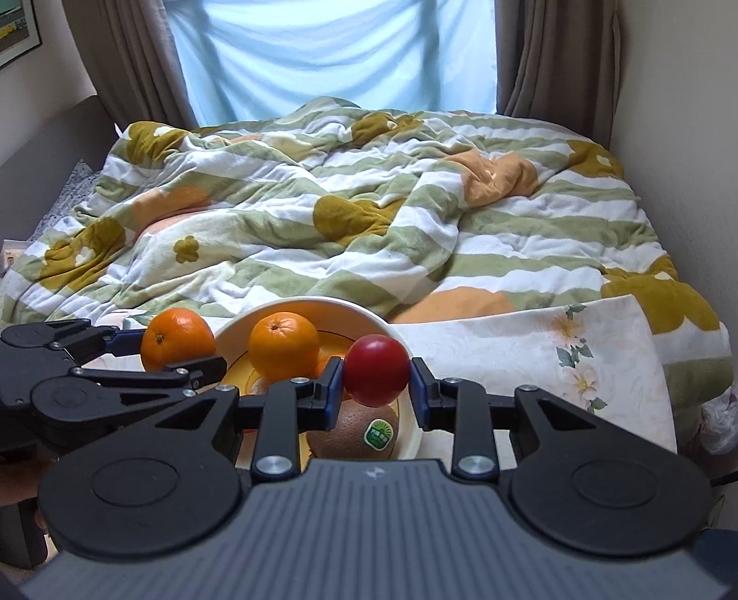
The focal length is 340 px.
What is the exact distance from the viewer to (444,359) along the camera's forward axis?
0.277m

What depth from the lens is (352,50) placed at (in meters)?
1.095

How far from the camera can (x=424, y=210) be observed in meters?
0.611

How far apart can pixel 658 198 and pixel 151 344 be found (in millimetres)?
1117

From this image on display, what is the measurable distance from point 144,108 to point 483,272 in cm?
144.5

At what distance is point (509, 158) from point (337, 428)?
0.756m

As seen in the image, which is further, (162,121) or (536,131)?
(162,121)

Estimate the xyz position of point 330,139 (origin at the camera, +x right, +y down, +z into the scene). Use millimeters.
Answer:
(-121, -413, 922)

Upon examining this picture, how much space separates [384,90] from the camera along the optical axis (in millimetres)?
1210

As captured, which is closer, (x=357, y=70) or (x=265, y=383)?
(x=265, y=383)

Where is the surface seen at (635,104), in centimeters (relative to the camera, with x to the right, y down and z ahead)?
(81.0, -55.4, 71.8)

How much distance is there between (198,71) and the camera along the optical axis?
114.3cm

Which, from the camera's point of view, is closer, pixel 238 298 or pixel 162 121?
pixel 238 298

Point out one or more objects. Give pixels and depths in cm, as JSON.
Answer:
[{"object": "bowl", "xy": [323, 303], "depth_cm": 28.7}, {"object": "floral cloth", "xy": [530, 351], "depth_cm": 27.2}, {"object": "round red fruit", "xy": [375, 365], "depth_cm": 12.9}, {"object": "stickered kiwi", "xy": [354, 431], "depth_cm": 19.9}, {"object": "rumpled striped blanket", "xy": [369, 220], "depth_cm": 63.2}]

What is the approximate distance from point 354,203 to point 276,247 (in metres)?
0.178

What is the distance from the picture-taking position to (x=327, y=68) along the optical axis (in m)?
1.156

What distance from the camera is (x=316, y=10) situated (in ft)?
3.194

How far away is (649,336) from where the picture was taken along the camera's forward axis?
24.0cm
